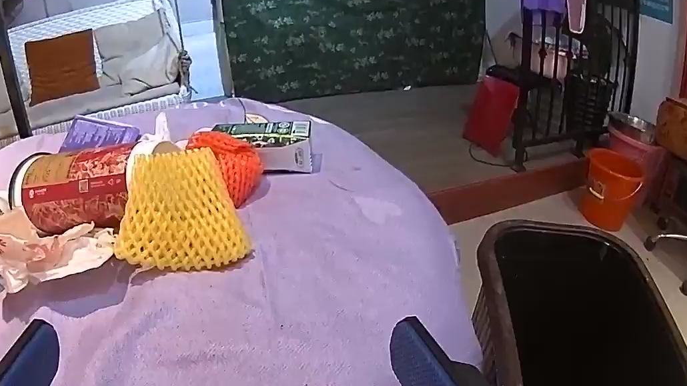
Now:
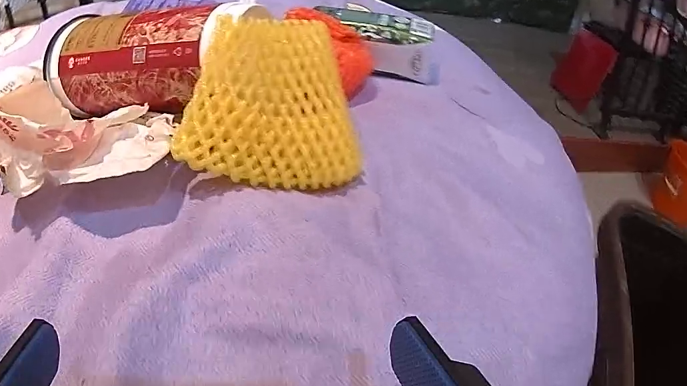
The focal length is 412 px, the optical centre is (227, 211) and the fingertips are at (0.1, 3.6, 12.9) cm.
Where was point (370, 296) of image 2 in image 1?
[259, 327]
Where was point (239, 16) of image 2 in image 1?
[150, 153]
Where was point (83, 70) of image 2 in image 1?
[42, 199]
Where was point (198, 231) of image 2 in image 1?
[139, 305]
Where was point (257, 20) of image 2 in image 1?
[162, 154]
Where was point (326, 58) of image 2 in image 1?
[214, 174]
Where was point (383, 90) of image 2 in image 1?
[273, 185]
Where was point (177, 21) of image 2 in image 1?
[108, 159]
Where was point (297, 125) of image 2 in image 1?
[198, 224]
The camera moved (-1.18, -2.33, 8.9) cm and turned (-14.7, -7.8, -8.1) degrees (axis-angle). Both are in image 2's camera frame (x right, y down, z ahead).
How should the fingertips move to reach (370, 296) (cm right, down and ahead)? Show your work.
In image 1: (259, 327)
Lens distortion: small
With the camera's turn undone = (259, 327) rotated by (14.7, 7.8, 8.1) degrees = (305, 227)
Shift in y = 227 - 296 = -69 px
Pixels from centre = 227 - 211 = 16 px
Depth = (focal length × move down - pixels from centre × move ahead) / shift = (412 × (-2.33) - 16 × 8.9) / (-69) = (-959.96 - 142.4) / (-69) = -1102.36 / (-69) = 16.0 cm
Right of the camera ≈ 5.9 cm
Down from the camera ≈ 3.5 cm
From the fingertips = (right, down, depth) - fingertips = (5.9, 3.5, 16.0) - (0.1, 3.6, 12.9) = (5.8, -0.1, 3.1) cm
Between the fingers? no
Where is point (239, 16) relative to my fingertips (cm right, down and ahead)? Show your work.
In image 1: (150, 153)
Lens distortion: too large to triangulate
Depth ≈ 20.8 cm
Right of the camera ≈ 0.7 cm
Down from the camera ≈ -10.7 cm
From the fingertips = (right, down, depth) - fingertips = (0.7, -10.7, 20.8) - (0.1, 3.6, 12.9) = (0.6, -14.3, 7.9) cm
Between the fingers? no
